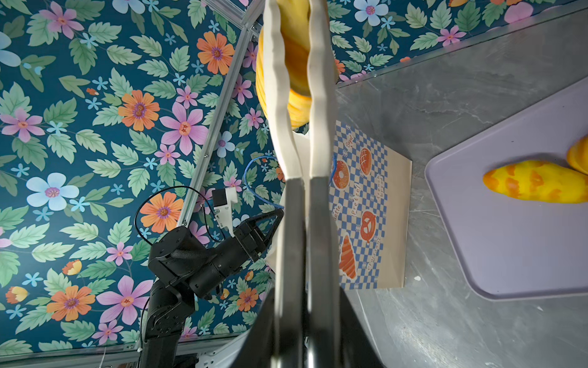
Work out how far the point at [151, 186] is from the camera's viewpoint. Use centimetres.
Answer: around 65.2 cm
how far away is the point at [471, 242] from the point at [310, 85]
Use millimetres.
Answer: around 456 mm
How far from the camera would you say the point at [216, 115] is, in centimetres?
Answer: around 68.9 cm
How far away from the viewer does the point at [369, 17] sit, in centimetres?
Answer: around 53.3 cm
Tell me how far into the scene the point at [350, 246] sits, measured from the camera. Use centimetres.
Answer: around 36.2 cm
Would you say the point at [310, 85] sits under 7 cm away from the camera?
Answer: no
